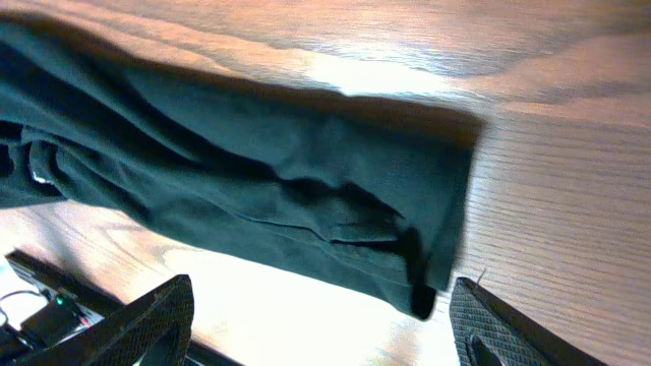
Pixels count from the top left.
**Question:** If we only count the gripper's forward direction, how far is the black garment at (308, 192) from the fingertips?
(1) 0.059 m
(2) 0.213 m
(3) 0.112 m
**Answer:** (3) 0.112 m

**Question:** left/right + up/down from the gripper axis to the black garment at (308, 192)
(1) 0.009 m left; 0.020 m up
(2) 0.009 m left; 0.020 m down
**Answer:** (2) 0.009 m left; 0.020 m down

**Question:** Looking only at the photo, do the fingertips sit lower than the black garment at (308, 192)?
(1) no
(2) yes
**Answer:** (2) yes

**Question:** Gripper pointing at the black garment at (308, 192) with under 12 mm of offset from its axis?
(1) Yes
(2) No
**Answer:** (2) No

